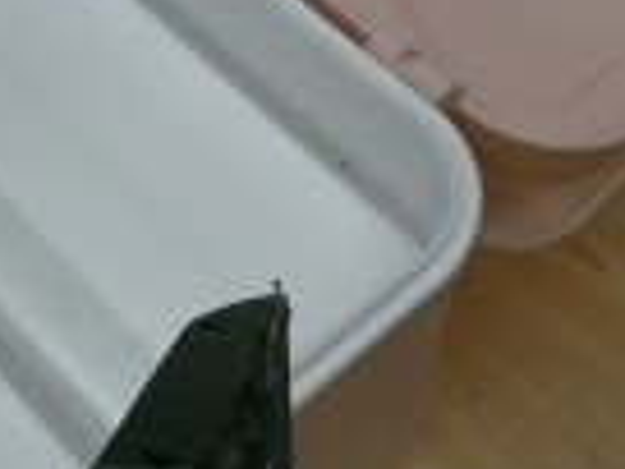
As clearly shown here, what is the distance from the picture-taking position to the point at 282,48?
0.695 ft

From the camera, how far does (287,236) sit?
19.6cm

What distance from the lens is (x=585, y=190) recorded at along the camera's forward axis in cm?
21.4

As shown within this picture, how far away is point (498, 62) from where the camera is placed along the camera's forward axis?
23.7cm

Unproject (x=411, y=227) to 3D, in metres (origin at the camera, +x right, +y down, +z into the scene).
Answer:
(0.020, -0.001, 0.195)

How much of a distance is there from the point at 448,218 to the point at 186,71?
72 millimetres

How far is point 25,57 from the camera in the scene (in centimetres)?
22.2

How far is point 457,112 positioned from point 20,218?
0.087 meters

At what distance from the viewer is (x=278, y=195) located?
20.1 cm

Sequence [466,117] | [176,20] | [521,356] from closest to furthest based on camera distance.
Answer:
[466,117] → [176,20] → [521,356]

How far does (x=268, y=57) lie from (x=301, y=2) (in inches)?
0.52

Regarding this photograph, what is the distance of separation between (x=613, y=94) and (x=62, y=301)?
127 mm

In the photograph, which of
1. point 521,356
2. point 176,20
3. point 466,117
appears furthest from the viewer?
point 521,356

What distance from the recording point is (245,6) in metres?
0.215

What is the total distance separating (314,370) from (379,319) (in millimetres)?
14

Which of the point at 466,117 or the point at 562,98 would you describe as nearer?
the point at 466,117

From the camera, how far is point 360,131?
7.98 inches

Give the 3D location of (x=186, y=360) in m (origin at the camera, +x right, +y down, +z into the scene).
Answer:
(-0.011, 0.011, 0.088)

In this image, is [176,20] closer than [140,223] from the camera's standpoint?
No

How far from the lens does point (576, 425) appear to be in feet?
0.933

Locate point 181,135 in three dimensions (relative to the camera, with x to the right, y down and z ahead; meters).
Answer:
(-0.026, -0.020, 0.209)

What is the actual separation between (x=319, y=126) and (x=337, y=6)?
0.025 meters
